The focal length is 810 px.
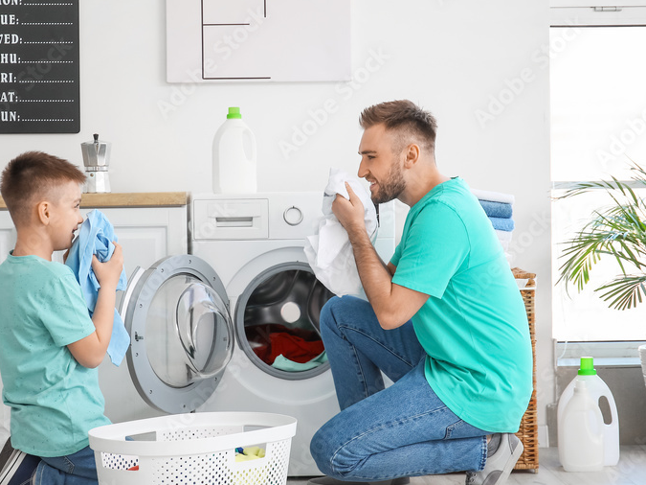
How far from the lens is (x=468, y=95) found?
2908mm

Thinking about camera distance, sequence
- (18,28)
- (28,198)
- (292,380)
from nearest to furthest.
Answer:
(28,198) < (292,380) < (18,28)

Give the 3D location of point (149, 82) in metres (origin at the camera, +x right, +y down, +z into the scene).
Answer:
(-0.61, -0.56, 2.82)

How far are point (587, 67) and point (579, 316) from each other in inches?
36.4

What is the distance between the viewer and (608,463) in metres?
2.53

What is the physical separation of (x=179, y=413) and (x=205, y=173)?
107cm

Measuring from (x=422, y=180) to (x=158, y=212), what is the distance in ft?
2.52

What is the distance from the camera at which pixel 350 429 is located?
1957mm

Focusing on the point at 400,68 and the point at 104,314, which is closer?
the point at 104,314

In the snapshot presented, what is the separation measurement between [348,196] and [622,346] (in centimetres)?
152

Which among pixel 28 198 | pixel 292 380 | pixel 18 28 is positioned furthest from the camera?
pixel 18 28

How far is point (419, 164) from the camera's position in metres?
2.03

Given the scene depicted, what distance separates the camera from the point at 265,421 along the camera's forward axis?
1996 mm

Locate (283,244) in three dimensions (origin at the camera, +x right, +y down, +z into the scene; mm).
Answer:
(-113, 7, 2314)

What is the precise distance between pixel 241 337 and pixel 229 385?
0.47 ft

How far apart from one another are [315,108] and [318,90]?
0.21ft

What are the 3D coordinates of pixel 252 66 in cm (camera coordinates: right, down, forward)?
(-25, -61, 282)

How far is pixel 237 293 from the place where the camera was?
7.44 ft

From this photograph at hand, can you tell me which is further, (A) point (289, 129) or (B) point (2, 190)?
(A) point (289, 129)

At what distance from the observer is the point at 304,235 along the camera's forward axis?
7.63 ft

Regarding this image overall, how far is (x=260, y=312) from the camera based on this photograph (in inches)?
90.6

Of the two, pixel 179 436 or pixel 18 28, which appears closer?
pixel 179 436

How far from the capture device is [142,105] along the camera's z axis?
9.25 ft
